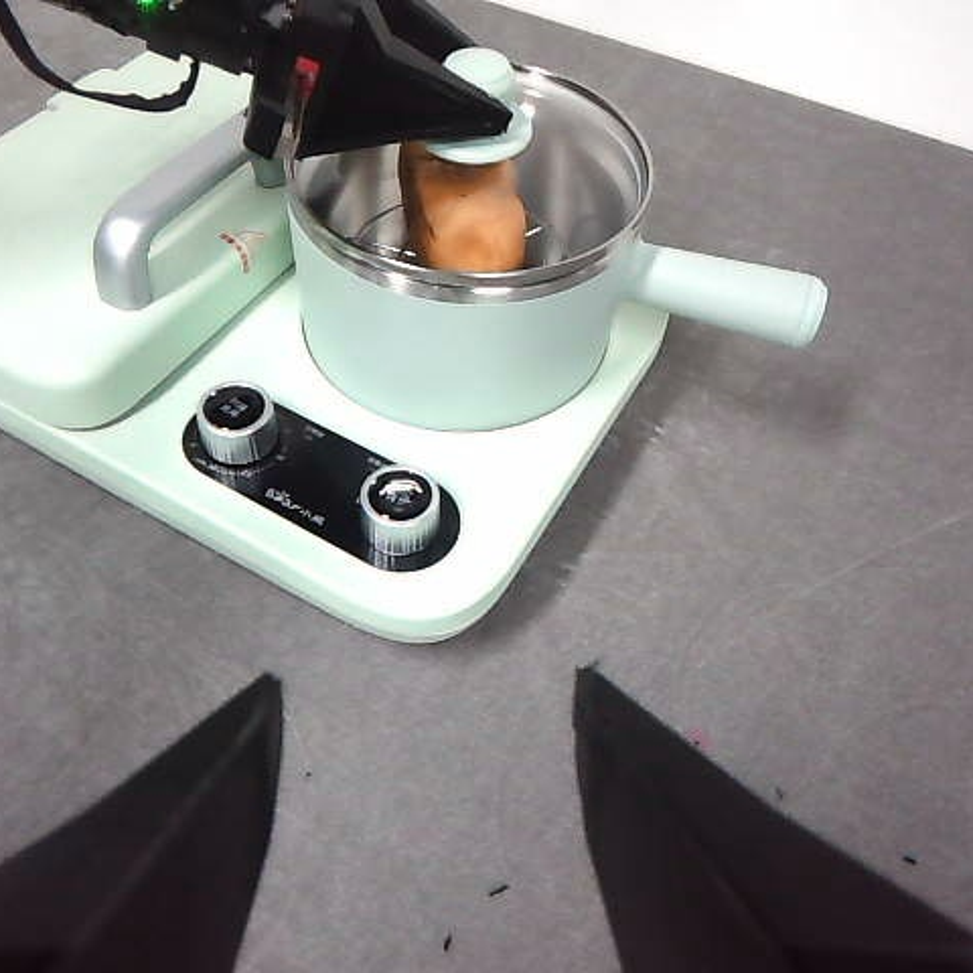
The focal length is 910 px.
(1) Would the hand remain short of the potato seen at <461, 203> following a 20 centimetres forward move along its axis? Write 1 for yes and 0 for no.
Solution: 1
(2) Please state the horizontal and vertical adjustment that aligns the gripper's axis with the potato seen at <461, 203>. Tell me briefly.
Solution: Just 1.5 centimetres to the right and 4.2 centimetres up.
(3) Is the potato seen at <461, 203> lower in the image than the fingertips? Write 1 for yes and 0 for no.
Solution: 0.
